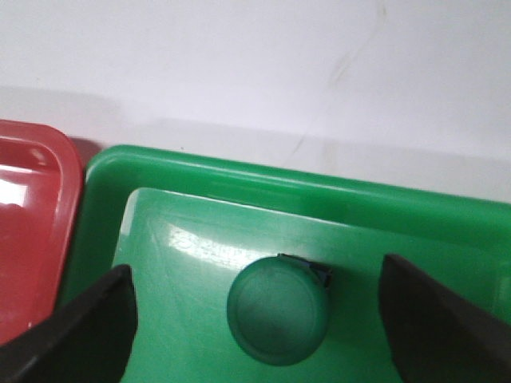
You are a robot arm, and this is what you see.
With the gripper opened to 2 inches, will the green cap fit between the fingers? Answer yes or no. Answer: yes
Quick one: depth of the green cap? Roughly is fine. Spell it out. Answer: six inches
